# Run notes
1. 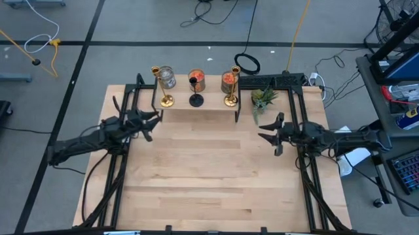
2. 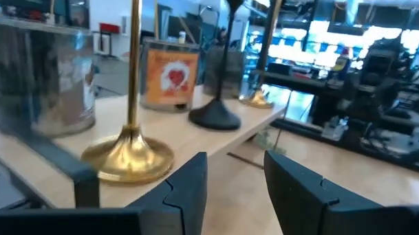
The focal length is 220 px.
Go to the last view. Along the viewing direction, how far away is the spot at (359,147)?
25.9 in.
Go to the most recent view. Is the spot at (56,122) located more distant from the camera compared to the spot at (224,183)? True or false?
False.
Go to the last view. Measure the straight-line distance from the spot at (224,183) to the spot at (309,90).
31.9 in.
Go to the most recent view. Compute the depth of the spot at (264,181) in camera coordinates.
17.4 in.
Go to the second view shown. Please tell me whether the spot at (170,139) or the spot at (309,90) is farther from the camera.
The spot at (309,90).
